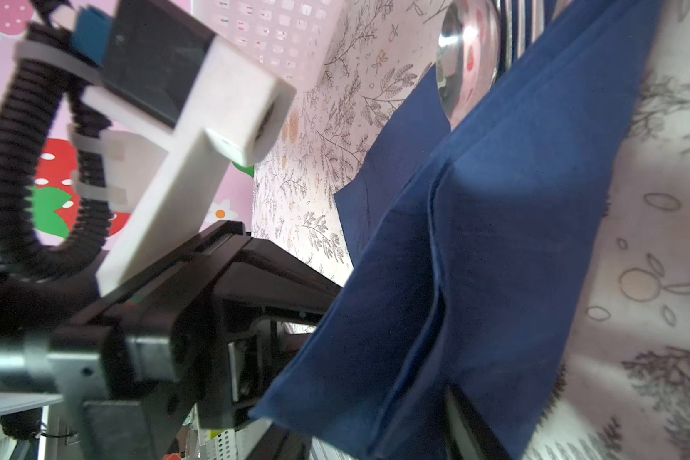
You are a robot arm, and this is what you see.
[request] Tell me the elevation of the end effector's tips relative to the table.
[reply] 5.7 cm
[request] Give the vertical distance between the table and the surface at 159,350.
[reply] 11.5 cm
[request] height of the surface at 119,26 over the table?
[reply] 12.4 cm
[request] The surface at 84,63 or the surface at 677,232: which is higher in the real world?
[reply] The surface at 84,63
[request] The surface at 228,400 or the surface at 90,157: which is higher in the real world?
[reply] The surface at 90,157
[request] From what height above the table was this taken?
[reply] 10.8 cm
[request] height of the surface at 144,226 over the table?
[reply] 12.0 cm
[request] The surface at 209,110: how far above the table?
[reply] 10.3 cm
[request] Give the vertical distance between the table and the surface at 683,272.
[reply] 0.0 cm
